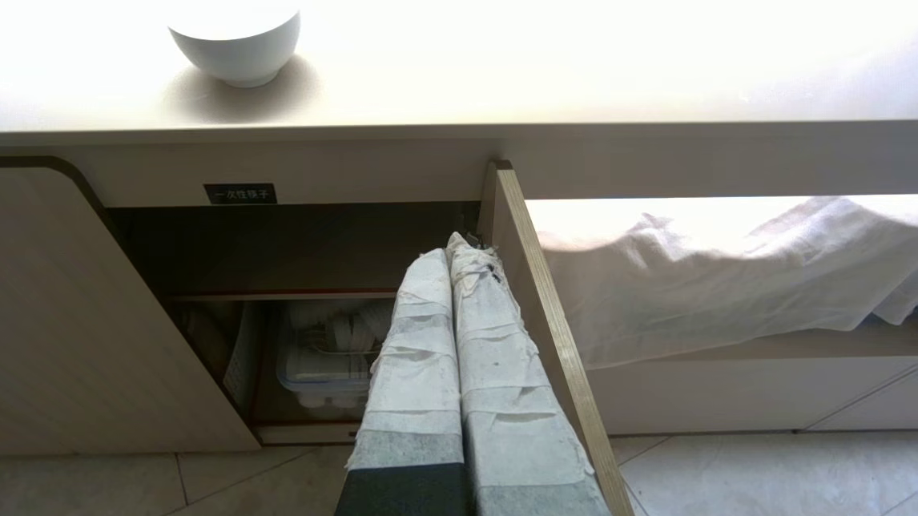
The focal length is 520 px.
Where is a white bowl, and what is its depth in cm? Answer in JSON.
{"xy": [215, 25], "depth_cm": 47.4}
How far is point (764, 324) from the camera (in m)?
0.88
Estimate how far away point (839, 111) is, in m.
0.45
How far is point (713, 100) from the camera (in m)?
0.46
